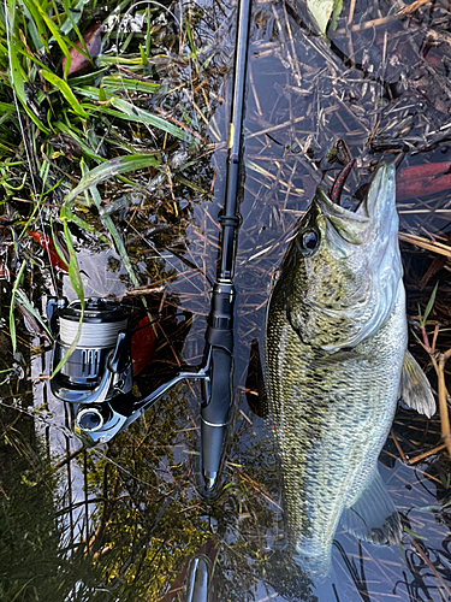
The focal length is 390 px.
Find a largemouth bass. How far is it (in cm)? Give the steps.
Location: (338, 369)
Endpoints: (324, 574), (385, 163)
Span in pixels = sqrt((385 - 324)^2 + (574 - 163)^2) = 416 px
Physical span: about 30.0 cm
Depth = focal length * physical span / span in pixels = 390 * 30.0 / 416 = 28.1 cm
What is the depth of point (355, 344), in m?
0.273
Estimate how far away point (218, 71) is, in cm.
33.0
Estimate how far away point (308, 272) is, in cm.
27.1
